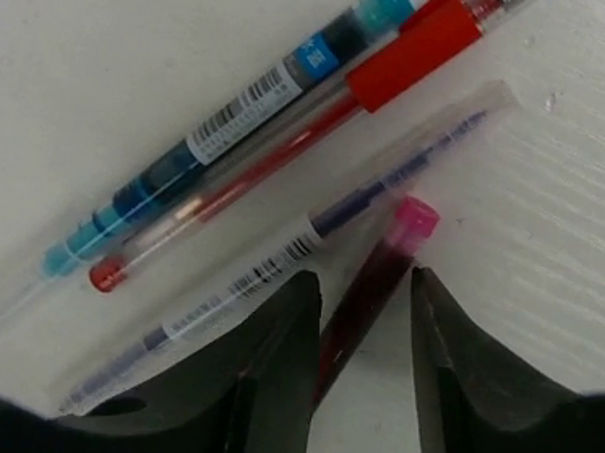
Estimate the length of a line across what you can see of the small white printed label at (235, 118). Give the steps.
True size ~ 2.9 cm
Opposite edges: (191, 153), (291, 77)
Size in the image = sqrt((291 - 191)**2 + (153 - 77)**2) = 126 px
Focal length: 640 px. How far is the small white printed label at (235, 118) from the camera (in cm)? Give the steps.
Distance = focal length * true size / size in the image = 640 * 2.9 / 126 = 14.7 cm
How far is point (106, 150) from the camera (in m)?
0.16
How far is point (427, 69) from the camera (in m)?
0.14
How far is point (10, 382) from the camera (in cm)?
17.9
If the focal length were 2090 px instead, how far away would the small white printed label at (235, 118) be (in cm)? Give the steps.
Distance = focal length * true size / size in the image = 2090 * 2.9 / 126 = 48.1 cm
